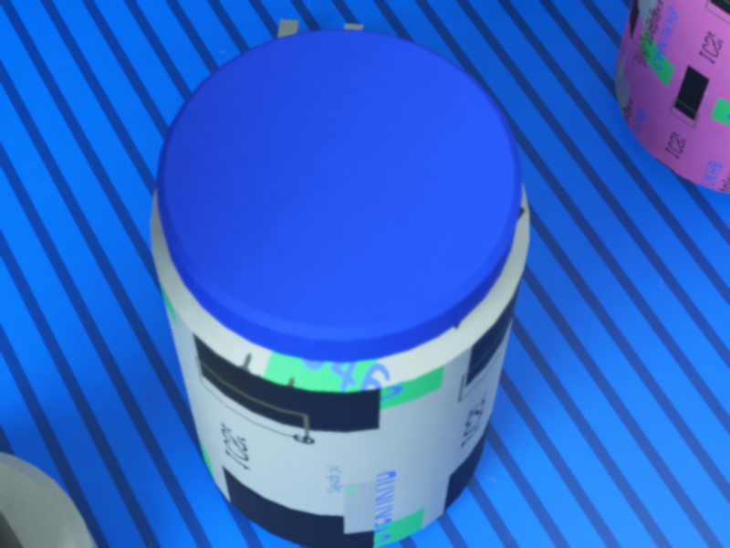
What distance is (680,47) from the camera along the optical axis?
42.2 cm

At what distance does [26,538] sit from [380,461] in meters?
0.101

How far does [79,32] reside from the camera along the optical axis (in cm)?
49.8

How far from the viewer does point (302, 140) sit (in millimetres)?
312

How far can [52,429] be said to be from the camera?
16.84 inches

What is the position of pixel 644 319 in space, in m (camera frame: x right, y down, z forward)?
(0.088, 0.014, 0.447)

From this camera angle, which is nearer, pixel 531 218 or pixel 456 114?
pixel 456 114

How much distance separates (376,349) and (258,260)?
0.101 feet

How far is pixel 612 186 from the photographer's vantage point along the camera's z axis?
470 millimetres

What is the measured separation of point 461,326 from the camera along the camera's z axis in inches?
12.17

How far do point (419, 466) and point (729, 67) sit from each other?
151mm

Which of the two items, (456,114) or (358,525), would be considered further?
(358,525)

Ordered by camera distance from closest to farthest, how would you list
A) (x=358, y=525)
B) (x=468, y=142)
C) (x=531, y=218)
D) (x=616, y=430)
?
(x=468, y=142)
(x=358, y=525)
(x=616, y=430)
(x=531, y=218)

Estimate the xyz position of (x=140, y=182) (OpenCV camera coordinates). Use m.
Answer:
(-0.074, -0.030, 0.469)

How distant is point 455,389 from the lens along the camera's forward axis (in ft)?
1.075

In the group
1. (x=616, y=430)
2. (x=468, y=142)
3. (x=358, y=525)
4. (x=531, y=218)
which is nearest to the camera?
(x=468, y=142)

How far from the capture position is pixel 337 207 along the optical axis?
0.304m

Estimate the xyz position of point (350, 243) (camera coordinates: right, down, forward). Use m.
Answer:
(-0.003, -0.006, 0.300)

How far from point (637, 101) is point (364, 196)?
0.600 ft

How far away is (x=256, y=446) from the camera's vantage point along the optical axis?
34.7 centimetres

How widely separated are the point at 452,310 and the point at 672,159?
0.189 m

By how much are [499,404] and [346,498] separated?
0.084m
